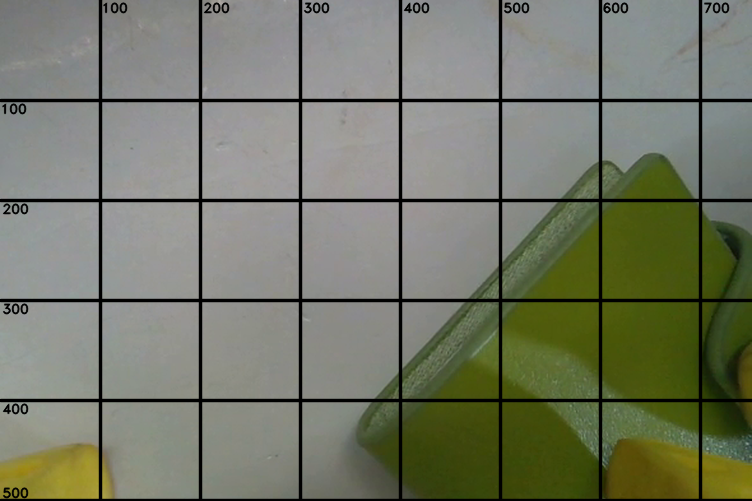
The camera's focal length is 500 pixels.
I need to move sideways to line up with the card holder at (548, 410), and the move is 3.5 centimetres right.
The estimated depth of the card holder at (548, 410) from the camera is 8.9 centimetres.
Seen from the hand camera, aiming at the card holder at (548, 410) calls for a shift up.
